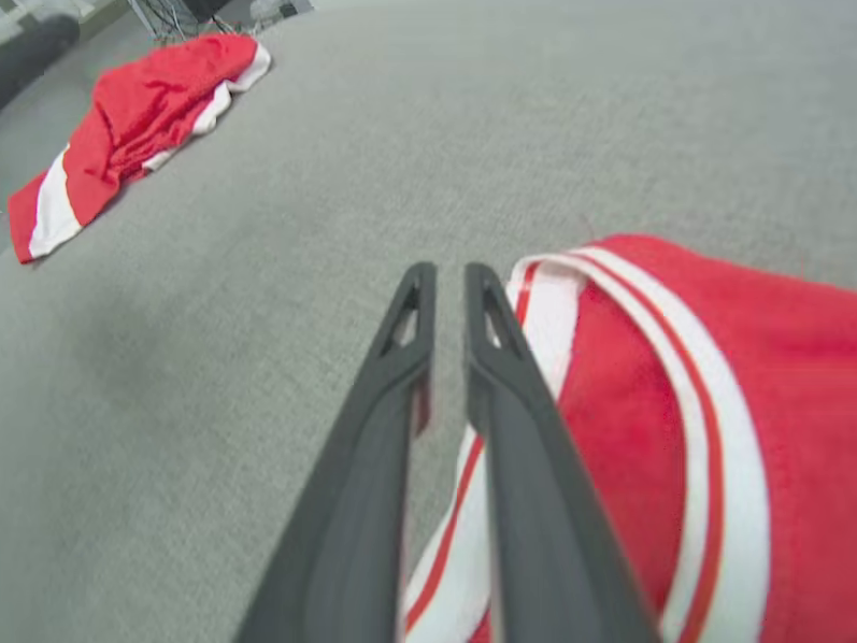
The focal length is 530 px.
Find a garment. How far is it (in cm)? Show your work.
Location: (162, 96)
Opposite edges: (9, 216), (242, 35)
Apparent size = sqrt((242 - 9)**2 + (216 - 35)**2) = 295 px
True size ~ 24.1 cm
Depth = focal length * true size / apparent size = 530 * 24.1 / 295 = 43.3 cm
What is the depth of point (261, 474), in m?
0.195
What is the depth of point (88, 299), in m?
0.322
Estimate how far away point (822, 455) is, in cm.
10.8
